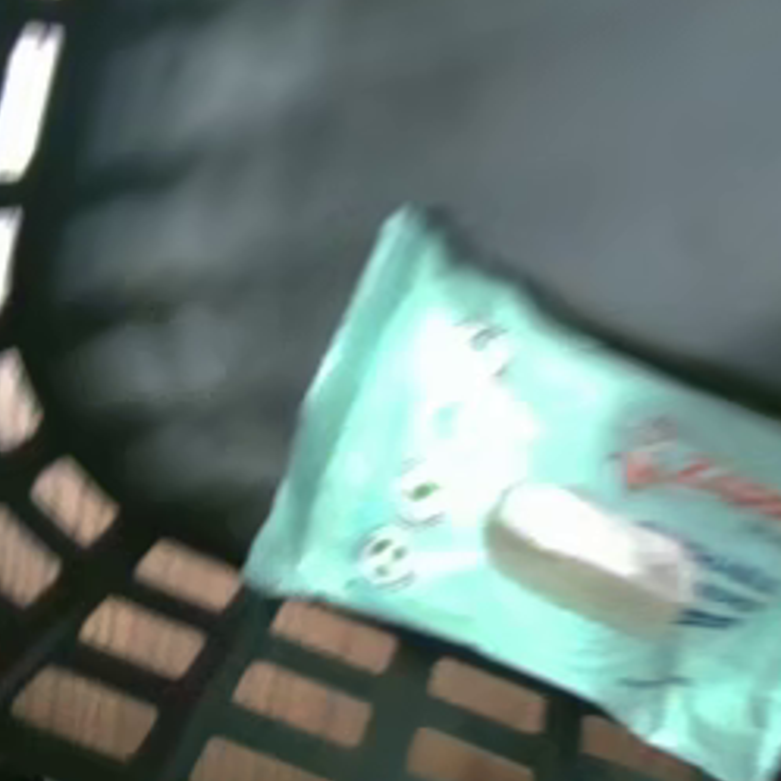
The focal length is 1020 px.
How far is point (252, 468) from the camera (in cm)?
23.4
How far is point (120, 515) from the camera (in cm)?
23.0
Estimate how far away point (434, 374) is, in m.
0.211
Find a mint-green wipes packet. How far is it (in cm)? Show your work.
Pixel: (591, 531)
Edges: (506, 666), (657, 374)
Span in the image = √((657 - 506)² + (666 - 374)²) = 329 px
True span ≈ 6.9 cm
Depth = focal length × true span / span in the image = 1020 × 6.9 / 329 = 21.4 cm
